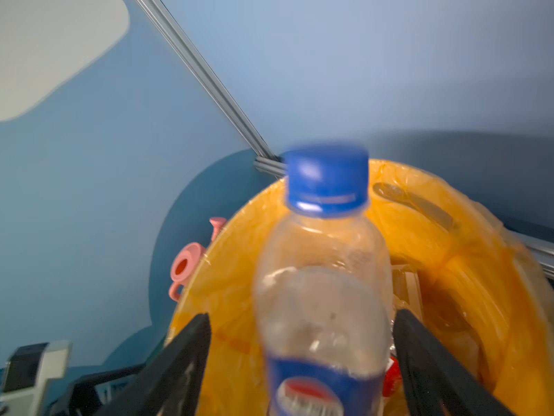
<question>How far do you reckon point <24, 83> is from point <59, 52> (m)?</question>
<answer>I get 0.076 m.</answer>
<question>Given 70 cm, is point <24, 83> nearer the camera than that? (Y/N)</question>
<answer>Y</answer>
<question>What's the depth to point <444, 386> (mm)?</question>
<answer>Depth: 60 mm.</answer>
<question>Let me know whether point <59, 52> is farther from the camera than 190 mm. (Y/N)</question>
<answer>Y</answer>
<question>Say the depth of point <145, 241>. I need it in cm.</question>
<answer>Roughly 61.9 cm from the viewpoint.</answer>
